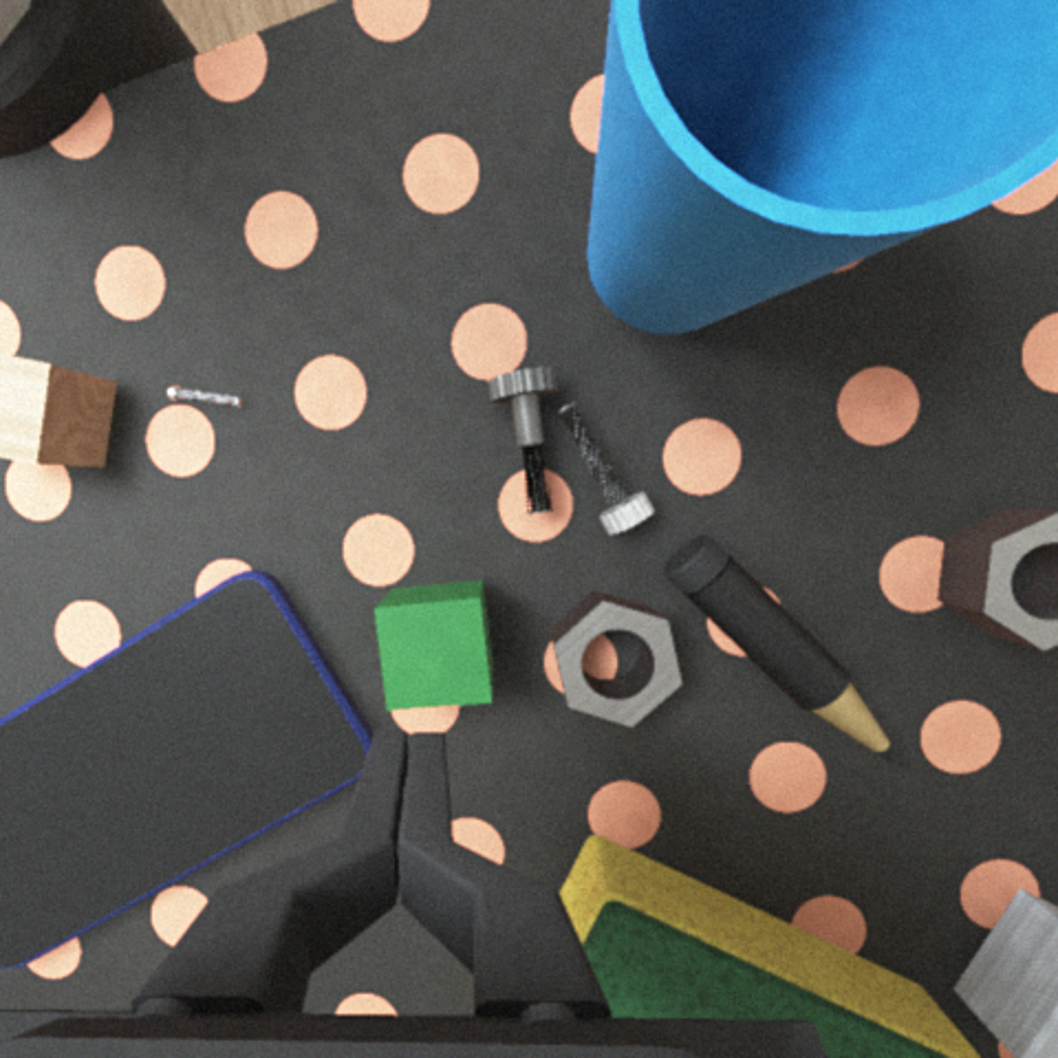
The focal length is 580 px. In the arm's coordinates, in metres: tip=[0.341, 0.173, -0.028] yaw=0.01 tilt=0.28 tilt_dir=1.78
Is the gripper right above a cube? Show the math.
Cube: at (435, 646)
Spot straight below the gripper: (441, 666)
Offset right in the image ≈ -0.002 m
Offset up in the image ≈ 0.005 m
Image right, in the arm's axes = (cos(yaw), sin(yaw)) = (cos(0.01), sin(0.01)) = (1.000, 0.010)
Image up, in the arm's axes = (-sin(yaw), cos(yaw)) = (-0.010, 1.000)
Move = offset right · image right + offset up · image up = -0.002 · (1.000, 0.010) + 0.005 · (-0.010, 1.000) = (-0.002, 0.005) m
Target = tip + move = (0.341, 0.173) + (-0.002, 0.005) = (0.339, 0.178) m
Distance to move = √((-0.002)² + 0.005²) = 0.005 m
Lined up (within 0.02 m)? 0.005 < 0.02, so yes
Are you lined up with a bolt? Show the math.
Bolt: at (622, 505)
Spot straight below the gripper: (441, 666)
Offset right in the image ≈ 0.050 m
Offset up in the image ≈ 0.041 m
Image right, in the arm's axes = (cos(yaw), sin(yaw)) = (cos(0.01), sin(0.01)) = (1.000, 0.010)
Image up, in the arm's axes = (-sin(yaw), cos(yaw)) = (-0.010, 1.000)
Move = offset right · image right + offset up · image up = 0.050 · (1.000, 0.010) + 0.041 · (-0.010, 1.000) = (0.050, 0.042) m
Target = tip + move = (0.341, 0.173) + (0.050, 0.042) = (0.391, 0.215) m
Distance to move = √(0.050² + 0.042²) = 0.065 m
Lined up (within 0.02 m)? 0.065 ≥ 0.02, so no
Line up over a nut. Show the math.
Nut: at (638, 679)
Spot straight below the gripper: (441, 666)
Offset right in the image ≈ 0.056 m
Offset up in the image ≈ -0.010 m
Image right, in the arm's axes = (cos(yaw), sin(yaw)) = (cos(0.01), sin(0.01)) = (1.000, 0.010)
Image up, in the arm's axes = (-sin(yaw), cos(yaw)) = (-0.010, 1.000)
Move = offset right · image right + offset up · image up = 0.056 · (1.000, 0.010) + (-0.010) · (-0.010, 1.000) = (0.056, -0.009) m
Target = tip + move = (0.341, 0.173) + (0.056, -0.009) = (0.397, 0.164) m
Distance to move = √(0.056² + (-0.009)²) = 0.057 m
Lined up before moving (within 0.02 m)? 0.057 ≥ 0.02, so no
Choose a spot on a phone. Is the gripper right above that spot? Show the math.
Phone: at (135, 770)
Spot straight below the gripper: (441, 666)
Offset right in the image ≈ -0.101 m
Offset up in the image ≈ -0.042 m
Image right, in the arm's axes = (cos(yaw), sin(yaw)) = (cos(0.01), sin(0.01)) = (1.000, 0.010)
Image up, in the arm's axes = (-sin(yaw), cos(yaw)) = (-0.010, 1.000)
Move = offset right · image right + offset up · image up = -0.101 · (1.000, 0.010) + (-0.042) · (-0.010, 1.000) = (-0.101, -0.043) m
Target = tip + move = (0.341, 0.173) + (-0.101, -0.043) = (0.240, 0.130) m
Distance to move = √((-0.101)² + (-0.043)²) = 0.110 m
Lined up (within 0.02 m)? 0.110 ≥ 0.02, so no
